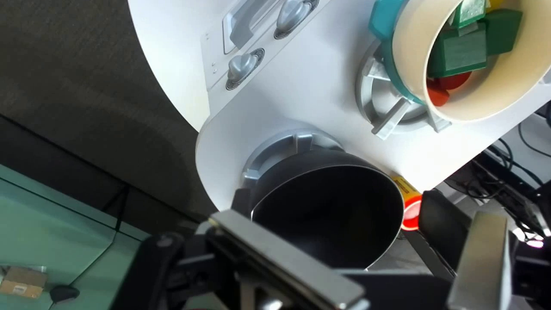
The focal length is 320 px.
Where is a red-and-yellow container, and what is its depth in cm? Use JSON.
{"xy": [411, 199], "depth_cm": 37.8}
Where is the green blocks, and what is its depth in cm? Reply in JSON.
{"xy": [462, 47], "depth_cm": 26.6}
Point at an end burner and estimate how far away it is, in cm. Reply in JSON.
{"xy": [303, 143], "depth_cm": 32.3}
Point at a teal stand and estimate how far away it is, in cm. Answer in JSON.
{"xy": [383, 21], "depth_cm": 27.2}
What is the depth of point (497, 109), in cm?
29.6
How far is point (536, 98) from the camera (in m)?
0.388
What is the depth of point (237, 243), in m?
0.102
